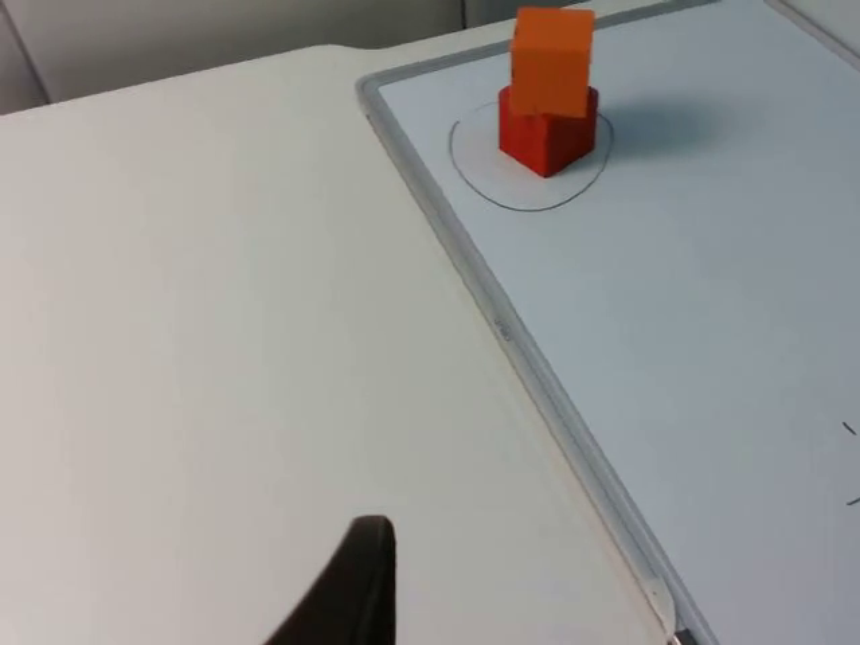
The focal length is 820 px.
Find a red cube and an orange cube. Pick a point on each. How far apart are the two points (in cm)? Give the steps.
Red cube: pixel (544, 141), depth ≈ 56.6 cm
Orange cube: pixel (551, 47), depth ≈ 51.8 cm
Gap across the image ≈ 4.7 cm
Depth gap = 56.6 - 51.8 = 4.8 cm
Distance = √(gap across the image² + depth gap²) = √(4.7² + 4.8²) = 6.7 cm
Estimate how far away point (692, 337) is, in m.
0.490
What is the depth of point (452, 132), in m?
0.634
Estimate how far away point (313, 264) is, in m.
0.552
